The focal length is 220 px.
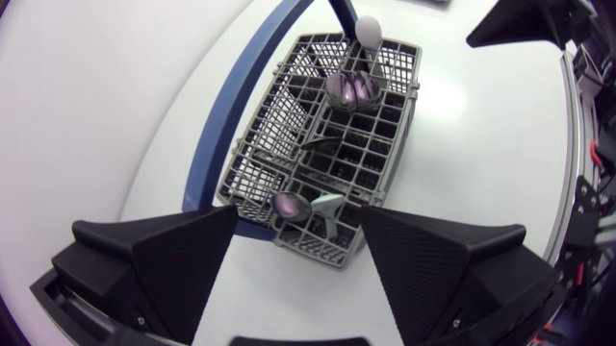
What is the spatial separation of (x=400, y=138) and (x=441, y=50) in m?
0.260

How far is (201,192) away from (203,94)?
466 mm

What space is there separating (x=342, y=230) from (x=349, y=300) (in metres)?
0.150

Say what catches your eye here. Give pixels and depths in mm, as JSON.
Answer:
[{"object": "cutlery basket", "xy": [336, 144], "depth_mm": 176}, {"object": "blue handle", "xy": [236, 101], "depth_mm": 100}, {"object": "spoon", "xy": [288, 204], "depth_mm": 154}]

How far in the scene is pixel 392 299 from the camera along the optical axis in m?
0.076

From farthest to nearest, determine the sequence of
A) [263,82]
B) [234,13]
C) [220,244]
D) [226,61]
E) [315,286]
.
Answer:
[234,13], [226,61], [263,82], [315,286], [220,244]

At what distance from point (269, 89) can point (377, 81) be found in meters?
0.114

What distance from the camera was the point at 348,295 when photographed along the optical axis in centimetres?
23.5

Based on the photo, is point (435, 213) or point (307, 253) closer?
point (307, 253)

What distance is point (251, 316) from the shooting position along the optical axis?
0.272 m

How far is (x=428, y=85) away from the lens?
27.4 cm

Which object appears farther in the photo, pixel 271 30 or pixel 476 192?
pixel 476 192

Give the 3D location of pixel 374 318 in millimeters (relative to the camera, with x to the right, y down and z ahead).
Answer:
(97, 207, 210)

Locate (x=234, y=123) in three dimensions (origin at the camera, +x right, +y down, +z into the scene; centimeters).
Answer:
(-3.2, -1.6, 10.3)

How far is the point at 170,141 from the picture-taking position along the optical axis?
493 mm

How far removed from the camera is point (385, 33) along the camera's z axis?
332mm

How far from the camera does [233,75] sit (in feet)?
0.347

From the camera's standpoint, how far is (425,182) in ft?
0.793
